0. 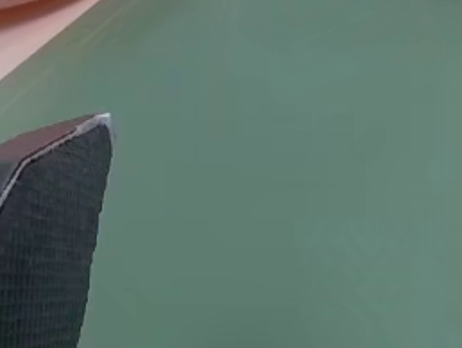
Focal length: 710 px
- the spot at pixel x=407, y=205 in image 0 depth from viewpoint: 0.185 m
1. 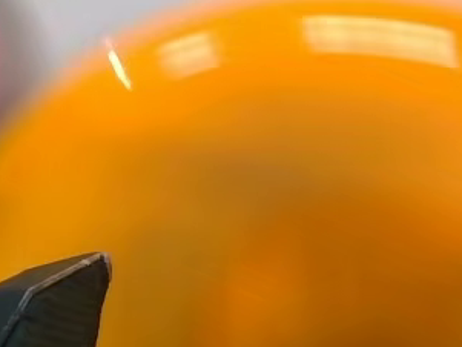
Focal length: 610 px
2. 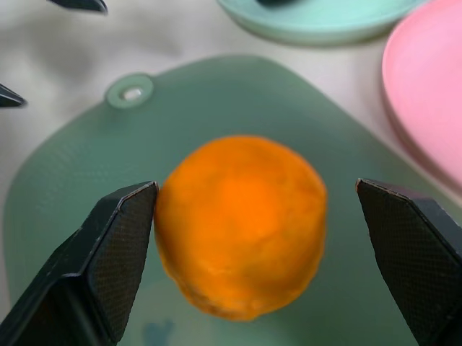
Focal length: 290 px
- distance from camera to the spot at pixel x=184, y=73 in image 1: 0.184 m
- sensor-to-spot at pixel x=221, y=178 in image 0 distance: 0.192 m
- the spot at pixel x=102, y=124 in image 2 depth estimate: 0.197 m
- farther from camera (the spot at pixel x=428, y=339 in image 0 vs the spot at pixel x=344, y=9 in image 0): the spot at pixel x=344, y=9 in image 0
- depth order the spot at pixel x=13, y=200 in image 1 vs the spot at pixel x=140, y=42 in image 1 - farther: the spot at pixel x=140, y=42 in image 1
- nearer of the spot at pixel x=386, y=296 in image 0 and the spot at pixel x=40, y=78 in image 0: the spot at pixel x=386, y=296 in image 0
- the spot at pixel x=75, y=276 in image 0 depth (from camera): 0.089 m
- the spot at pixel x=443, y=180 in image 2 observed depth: 0.149 m
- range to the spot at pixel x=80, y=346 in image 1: 0.086 m
